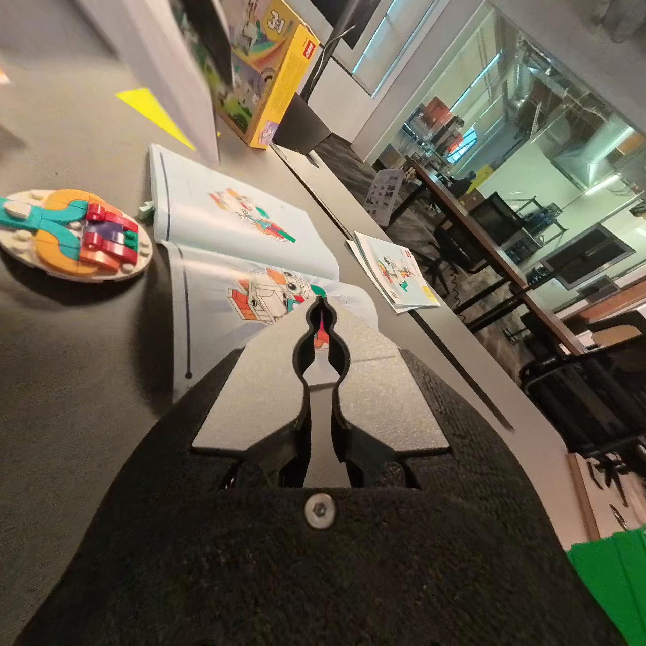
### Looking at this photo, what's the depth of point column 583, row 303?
The depth is 178.5in.

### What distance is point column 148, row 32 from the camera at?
Its depth is about 3.2in.

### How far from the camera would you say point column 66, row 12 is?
It's about 11.3in away.

